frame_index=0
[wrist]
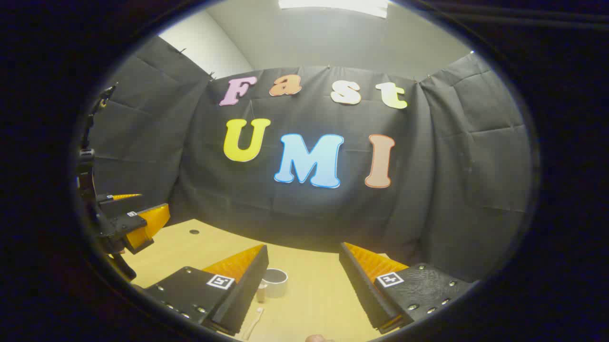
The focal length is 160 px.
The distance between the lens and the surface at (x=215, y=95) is 0.936m.
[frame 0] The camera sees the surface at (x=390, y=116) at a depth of 0.737m.
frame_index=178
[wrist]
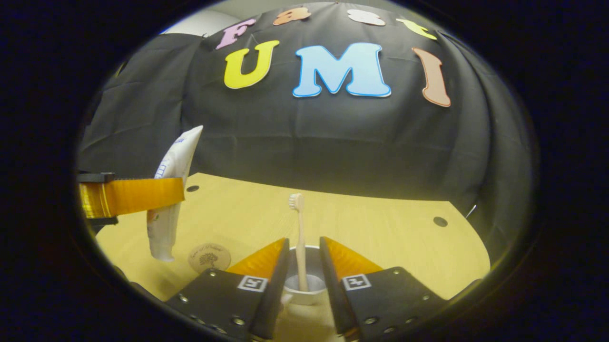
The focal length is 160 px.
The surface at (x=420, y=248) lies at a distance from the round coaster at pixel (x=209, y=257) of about 0.428m.
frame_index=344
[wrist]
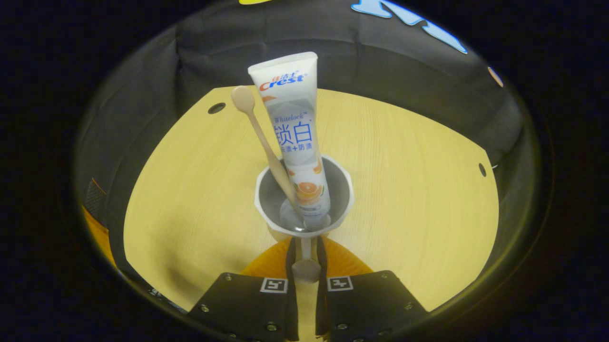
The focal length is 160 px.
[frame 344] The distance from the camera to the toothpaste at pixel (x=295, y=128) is 0.087m.
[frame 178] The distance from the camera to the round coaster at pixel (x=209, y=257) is 0.207m.
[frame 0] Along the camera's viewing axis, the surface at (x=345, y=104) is 0.800m out.
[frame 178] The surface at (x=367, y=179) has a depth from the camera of 0.529m.
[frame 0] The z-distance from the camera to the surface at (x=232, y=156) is 0.870m.
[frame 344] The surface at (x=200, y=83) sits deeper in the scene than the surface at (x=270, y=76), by 0.337m.
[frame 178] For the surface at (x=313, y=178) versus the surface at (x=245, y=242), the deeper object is the surface at (x=313, y=178).
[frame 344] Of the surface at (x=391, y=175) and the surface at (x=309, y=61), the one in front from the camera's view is the surface at (x=309, y=61).
